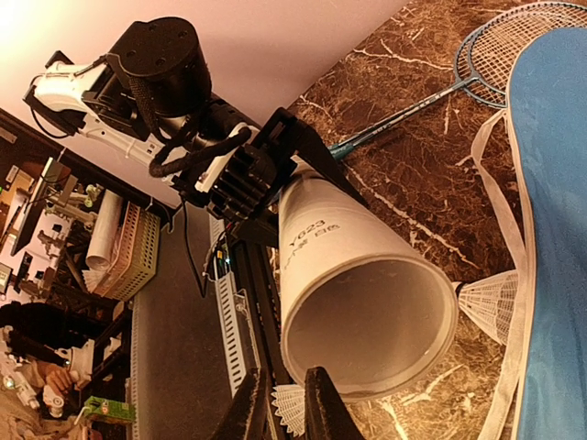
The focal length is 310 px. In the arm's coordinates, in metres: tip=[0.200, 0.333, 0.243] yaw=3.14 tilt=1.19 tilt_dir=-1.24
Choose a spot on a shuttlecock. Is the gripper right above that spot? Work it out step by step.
Shuttlecock: at (486, 300)
Where the gripper would land: (342, 385)
Error right in the picture: about 0.057 m
Error up in the picture: about 0.059 m
Picture right, in the arm's axes = (cos(yaw), sin(yaw)) = (cos(3.14), sin(3.14)) = (-1.000, 0.002)
Picture up, in the arm's axes = (-sin(yaw), cos(yaw)) = (-0.002, -1.000)
Move = error right * picture right + error up * picture up = 0.057 * (-1.000, 0.002) + 0.059 * (-0.002, -1.000) = (-0.057, -0.059) m
New position = tip + move = (0.200, 0.333) + (-0.057, -0.059) = (0.143, 0.274) m
Distance to move = sqrt((-0.057)^2 + (-0.059)^2) = 0.082 m
Lined up (within 0.02 m)? 0.082 >= 0.02, so no
